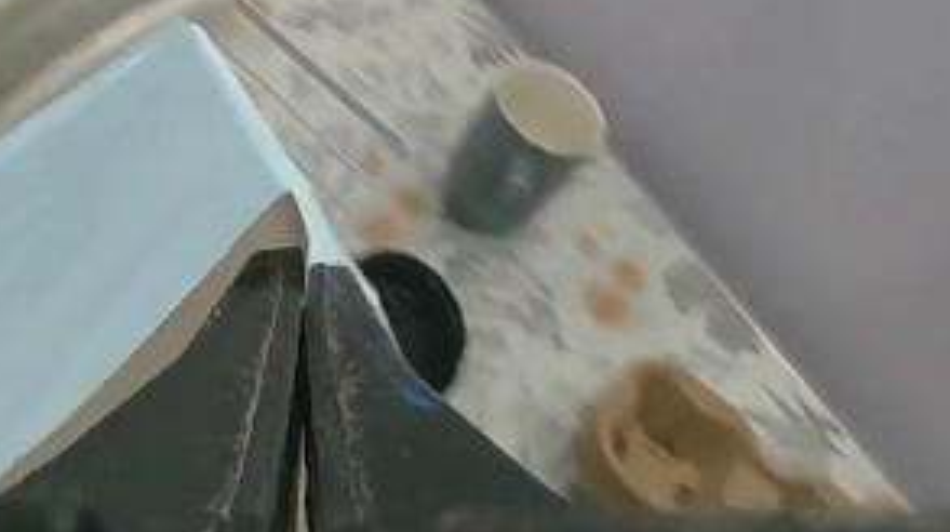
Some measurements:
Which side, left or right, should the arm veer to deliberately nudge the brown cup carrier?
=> Right
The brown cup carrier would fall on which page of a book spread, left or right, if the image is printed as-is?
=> Right
